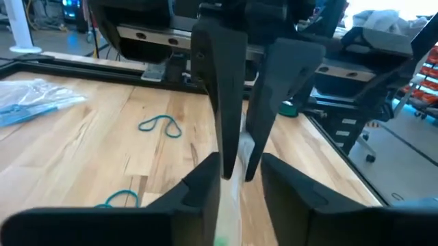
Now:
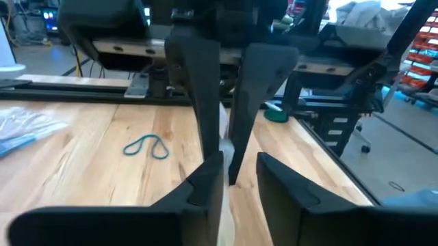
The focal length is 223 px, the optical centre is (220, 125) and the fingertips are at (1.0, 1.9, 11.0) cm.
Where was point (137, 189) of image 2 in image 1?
[150, 162]
